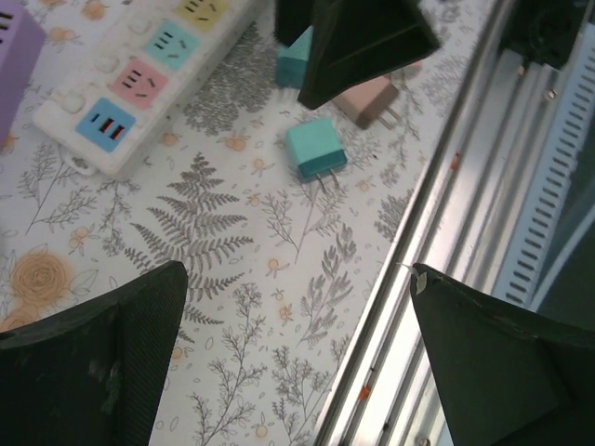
In this image, is the point at (132, 259) over 55 cm away from the camera? Yes or no? No
Determine the distance from the metal rail at (447, 232) to the point at (555, 274). Answer in centimeters. 11.3
how far away is the point at (312, 271) from the point at (213, 54)
Answer in centimeters. 20.4
Tell me if the metal rail at (447, 232) is beyond 40 cm from the camera. Yes or no? No
